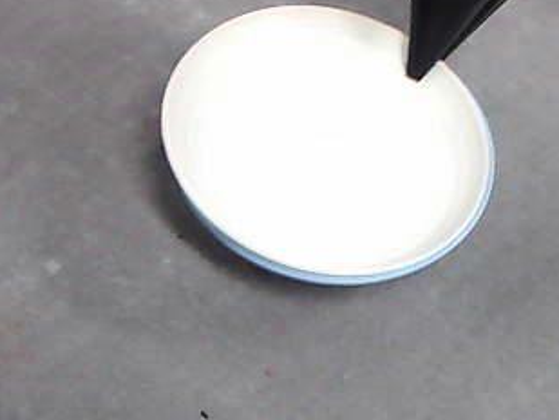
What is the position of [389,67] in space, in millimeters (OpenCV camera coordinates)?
(77, -99, 568)

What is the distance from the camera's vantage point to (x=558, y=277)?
0.520m

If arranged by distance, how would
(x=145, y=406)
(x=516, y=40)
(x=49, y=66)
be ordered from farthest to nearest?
(x=516, y=40), (x=49, y=66), (x=145, y=406)

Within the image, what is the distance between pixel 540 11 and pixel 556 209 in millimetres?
211

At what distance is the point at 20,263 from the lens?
0.509 metres

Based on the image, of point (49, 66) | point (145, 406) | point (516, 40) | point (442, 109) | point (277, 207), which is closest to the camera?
point (145, 406)

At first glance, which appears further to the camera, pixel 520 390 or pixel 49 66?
pixel 49 66

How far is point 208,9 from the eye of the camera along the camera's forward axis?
2.174 ft

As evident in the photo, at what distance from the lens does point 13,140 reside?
1.869 ft

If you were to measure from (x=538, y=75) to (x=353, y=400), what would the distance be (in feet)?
1.034

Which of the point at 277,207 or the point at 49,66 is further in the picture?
the point at 49,66

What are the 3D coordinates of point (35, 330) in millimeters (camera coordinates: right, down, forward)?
(-141, 70, 482)

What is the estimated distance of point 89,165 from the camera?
558mm

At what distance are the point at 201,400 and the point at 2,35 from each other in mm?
340

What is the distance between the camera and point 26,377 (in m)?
0.464

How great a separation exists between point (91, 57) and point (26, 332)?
0.234 metres

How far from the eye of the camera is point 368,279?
1.552ft

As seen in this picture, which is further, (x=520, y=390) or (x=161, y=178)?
(x=161, y=178)

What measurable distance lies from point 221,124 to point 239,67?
4.4 centimetres

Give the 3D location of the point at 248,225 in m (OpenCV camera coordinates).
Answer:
(-0.019, 0.009, 0.498)

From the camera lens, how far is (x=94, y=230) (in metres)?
0.526

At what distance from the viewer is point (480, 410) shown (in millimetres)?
465

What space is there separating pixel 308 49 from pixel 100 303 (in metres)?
0.224
